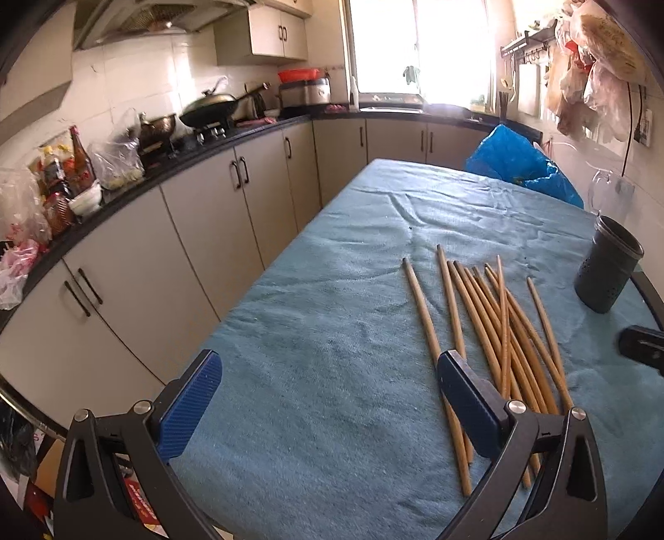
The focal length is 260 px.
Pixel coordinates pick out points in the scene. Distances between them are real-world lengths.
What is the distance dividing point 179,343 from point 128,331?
25.1cm

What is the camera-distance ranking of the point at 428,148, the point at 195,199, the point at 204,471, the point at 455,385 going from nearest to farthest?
the point at 455,385 → the point at 204,471 → the point at 195,199 → the point at 428,148

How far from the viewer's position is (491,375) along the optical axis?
0.537ft

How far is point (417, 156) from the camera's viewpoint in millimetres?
1344

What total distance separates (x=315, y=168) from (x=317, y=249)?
1.506m

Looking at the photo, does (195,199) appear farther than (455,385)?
Yes

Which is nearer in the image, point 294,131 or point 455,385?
point 455,385

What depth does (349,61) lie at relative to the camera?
1.502 meters

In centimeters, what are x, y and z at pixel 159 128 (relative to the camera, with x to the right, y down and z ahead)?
(-65.4, -56.9, 68.7)

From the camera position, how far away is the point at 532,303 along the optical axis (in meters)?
0.214

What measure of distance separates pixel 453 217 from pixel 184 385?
15.59 inches

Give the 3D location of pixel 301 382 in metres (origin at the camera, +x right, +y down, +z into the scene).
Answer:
(-0.021, 0.077, 0.176)

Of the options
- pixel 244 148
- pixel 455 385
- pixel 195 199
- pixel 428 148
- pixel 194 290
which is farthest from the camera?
pixel 428 148

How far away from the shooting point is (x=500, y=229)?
328 millimetres

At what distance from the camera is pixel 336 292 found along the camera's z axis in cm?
24.6

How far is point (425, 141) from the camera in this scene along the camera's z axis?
1265 millimetres

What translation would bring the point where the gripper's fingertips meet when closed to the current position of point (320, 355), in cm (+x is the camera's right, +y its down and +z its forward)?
(-0.7, 2.6, 6.3)

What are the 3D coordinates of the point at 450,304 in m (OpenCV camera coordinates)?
(0.113, 0.025, 0.219)

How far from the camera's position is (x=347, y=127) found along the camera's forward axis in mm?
1385

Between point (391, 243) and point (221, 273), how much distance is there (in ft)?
2.971

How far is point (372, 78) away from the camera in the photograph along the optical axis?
5.252 feet

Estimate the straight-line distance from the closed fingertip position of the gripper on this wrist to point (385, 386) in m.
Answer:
0.071

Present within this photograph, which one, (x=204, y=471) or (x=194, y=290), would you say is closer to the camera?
(x=204, y=471)

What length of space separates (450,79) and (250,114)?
1542mm

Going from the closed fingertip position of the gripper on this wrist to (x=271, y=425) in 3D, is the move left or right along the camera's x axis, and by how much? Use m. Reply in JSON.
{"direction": "left", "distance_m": 0.040}

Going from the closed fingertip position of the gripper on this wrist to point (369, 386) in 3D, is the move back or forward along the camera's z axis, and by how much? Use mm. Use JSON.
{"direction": "forward", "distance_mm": 40}

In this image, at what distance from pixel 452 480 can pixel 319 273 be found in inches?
8.87
